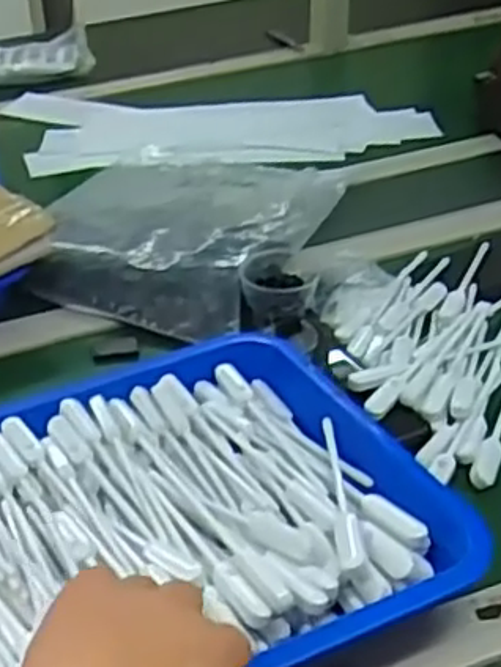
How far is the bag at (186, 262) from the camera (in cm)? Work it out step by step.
Opposite edges: (47, 209), (324, 221)
Actual span ≈ 26.9 cm
Span in pixels = sqrt((324 - 47)^2 + (221 - 209)^2) = 277 px
Focal length ≈ 910 px
Distance from the camera = focal length * actual span / span in pixels = 910 * 26.9 / 277 = 88.4 cm
